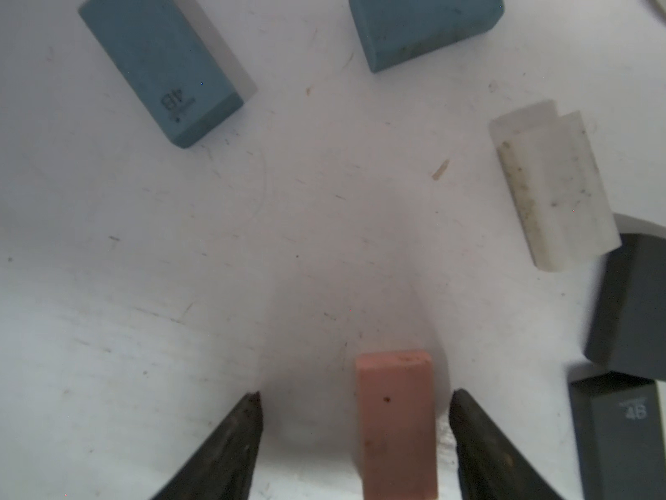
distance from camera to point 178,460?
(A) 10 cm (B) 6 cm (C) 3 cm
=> (A)
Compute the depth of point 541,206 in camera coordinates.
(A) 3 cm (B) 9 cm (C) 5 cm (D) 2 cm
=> (B)
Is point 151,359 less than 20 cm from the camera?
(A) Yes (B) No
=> (A)
